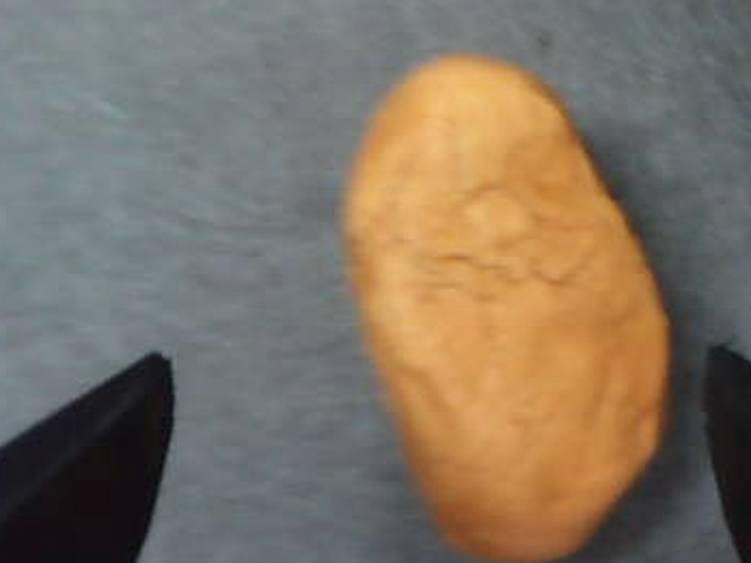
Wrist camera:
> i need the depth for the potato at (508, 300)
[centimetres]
16.0 cm
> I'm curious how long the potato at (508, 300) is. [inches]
3.4 in
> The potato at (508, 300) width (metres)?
0.049 m
